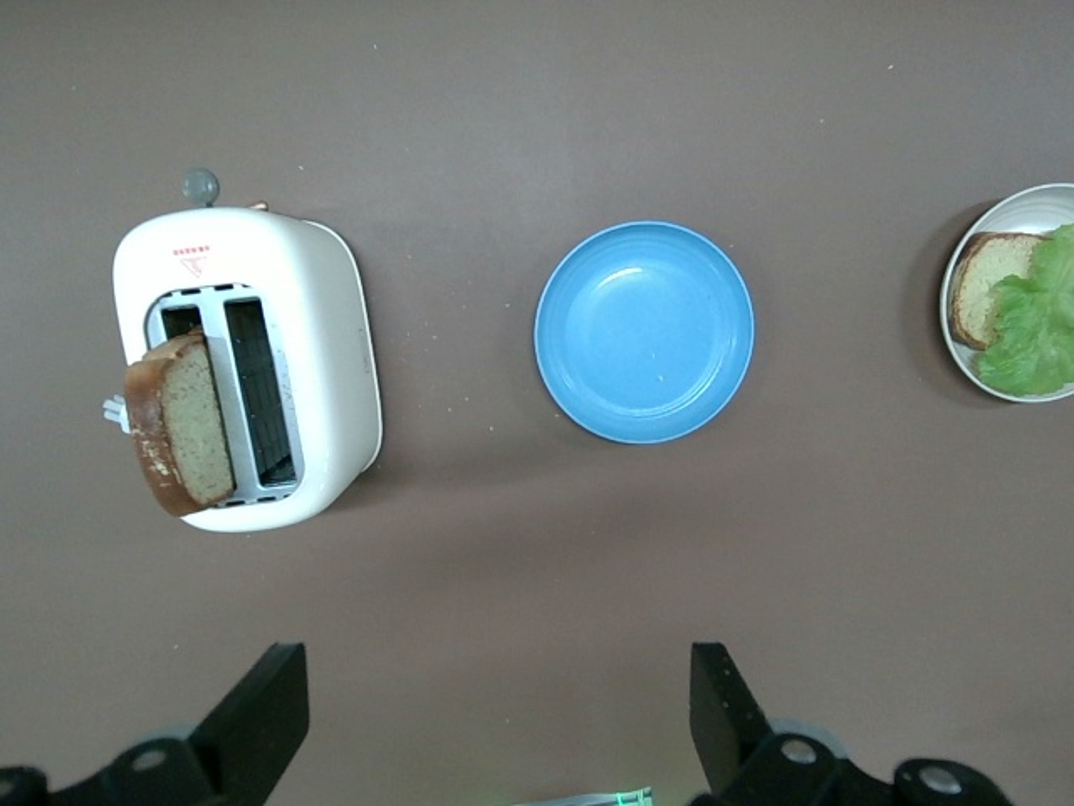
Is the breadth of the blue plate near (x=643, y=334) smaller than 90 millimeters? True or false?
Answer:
false
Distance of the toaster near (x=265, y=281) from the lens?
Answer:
I'd say 428 millimeters.
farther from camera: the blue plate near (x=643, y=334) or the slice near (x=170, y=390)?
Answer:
The blue plate is farther.
